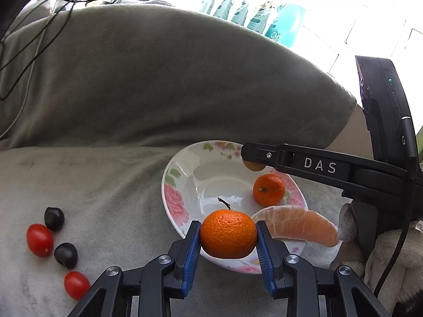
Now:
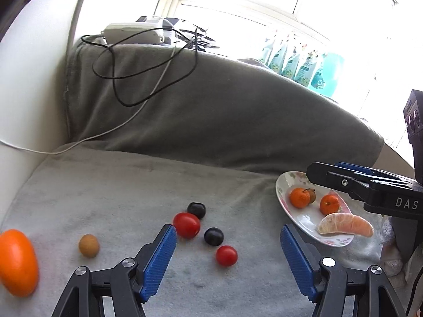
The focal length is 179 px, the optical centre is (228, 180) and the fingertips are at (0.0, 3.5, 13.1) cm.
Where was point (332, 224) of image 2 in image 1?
[268, 224]
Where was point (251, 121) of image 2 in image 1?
[142, 78]
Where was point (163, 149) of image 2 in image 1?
[54, 135]
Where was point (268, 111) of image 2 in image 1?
[165, 59]
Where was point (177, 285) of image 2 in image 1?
[39, 314]
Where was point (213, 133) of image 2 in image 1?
[97, 103]
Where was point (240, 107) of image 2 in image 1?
[124, 60]
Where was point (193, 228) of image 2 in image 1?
[41, 244]
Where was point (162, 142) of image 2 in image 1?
[48, 127]
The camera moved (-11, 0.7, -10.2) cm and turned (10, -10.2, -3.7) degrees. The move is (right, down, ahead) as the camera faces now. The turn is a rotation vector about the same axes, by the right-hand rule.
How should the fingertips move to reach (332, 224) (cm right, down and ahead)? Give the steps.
Same point in image 1: (268, 224)
Lens distortion: too large to triangulate
Depth ≈ 26.8 cm
Right of the camera ≈ 18.1 cm
Down from the camera ≈ 7.7 cm
From the fingertips = (right, down, depth) − fingertips = (18.1, 7.7, 26.8) − (0.0, 3.5, 13.1) = (18.1, 4.2, 13.7) cm
Between the fingers? no
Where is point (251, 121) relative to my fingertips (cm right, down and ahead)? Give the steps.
Same point in image 1: (142, 78)
Lens distortion: too large to triangulate
Depth ≈ 32.2 cm
Right of the camera ≈ 4.2 cm
Down from the camera ≈ -10.9 cm
From the fingertips = (right, down, depth) − fingertips = (4.2, -10.9, 32.2) − (0.0, 3.5, 13.1) = (4.2, -14.4, 19.1) cm
Between the fingers? no
